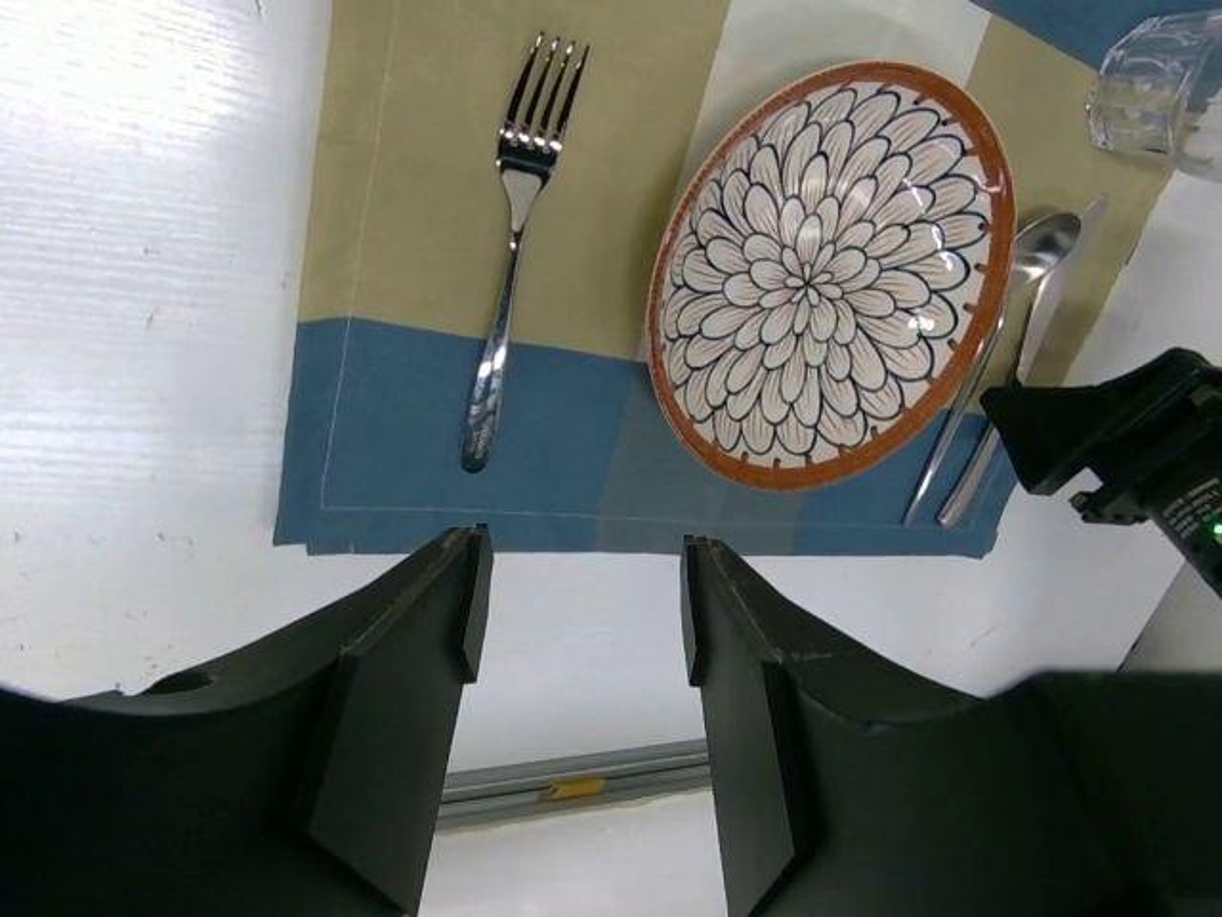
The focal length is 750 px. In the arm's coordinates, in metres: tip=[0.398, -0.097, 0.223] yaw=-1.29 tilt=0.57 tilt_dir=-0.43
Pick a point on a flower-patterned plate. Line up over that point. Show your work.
Flower-patterned plate: at (829, 287)
Where the gripper would land: (414, 305)
Error right in the image ≈ 0.211 m
Error up in the image ≈ -0.009 m (measured parallel to the ground, though from here the point appears above the landing spot)
Image right, in the arm's axes = (cos(yaw), sin(yaw)) = (cos(-1.29), sin(-1.29)) = (0.277, -0.961)
Image up, in the arm's axes = (-sin(yaw), cos(yaw)) = (0.961, 0.277)
Move = error right × image right + error up × image up = 0.211 × (0.277, -0.961) + (-0.009) × (0.961, 0.277) = (0.050, -0.205) m
New position = tip + move = (0.398, -0.097) + (0.050, -0.205) = (0.448, -0.302) m
Length of the move = √(0.050² + (-0.205)²) = 0.211 m
Lined up already (within 0.02 m)? 0.211 ≥ 0.02, so no
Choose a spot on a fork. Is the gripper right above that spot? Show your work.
Fork: at (527, 142)
Where the gripper would land: (414, 305)
Error right in the image ≈ 0.052 m
Error up in the image ≈ 0.063 m
Image right, in the arm's axes = (cos(yaw), sin(yaw)) = (cos(-1.29), sin(-1.29)) = (0.277, -0.961)
Image up, in the arm's axes = (-sin(yaw), cos(yaw)) = (0.961, 0.277)
Move = error right × image right + error up × image up = 0.052 × (0.277, -0.961) + 0.063 × (0.961, 0.277) = (0.075, -0.033) m
New position = tip + move = (0.398, -0.097) + (0.075, -0.033) = (0.473, -0.130) m
Length of the move = √(0.075² + (-0.033)²) = 0.082 m
Lined up (within 0.02 m)? 0.082 ≥ 0.02, so no
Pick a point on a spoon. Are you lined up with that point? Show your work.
Spoon: at (1045, 239)
Where the gripper would land: (414, 305)
Error right in the image ≈ 0.350 m
Error up in the image ≈ 0.011 m
Image right, in the arm's axes = (cos(yaw), sin(yaw)) = (cos(-1.29), sin(-1.29)) = (0.277, -0.961)
Image up, in the arm's axes = (-sin(yaw), cos(yaw)) = (0.961, 0.277)
Move = error right × image right + error up × image up = 0.350 × (0.277, -0.961) + 0.011 × (0.961, 0.277) = (0.108, -0.333) m
New position = tip + move = (0.398, -0.097) + (0.108, -0.333) = (0.506, -0.430) m
Length of the move = √(0.108² + (-0.333)²) = 0.350 m
Lined up (within 0.02 m)? 0.350 ≥ 0.02, so no
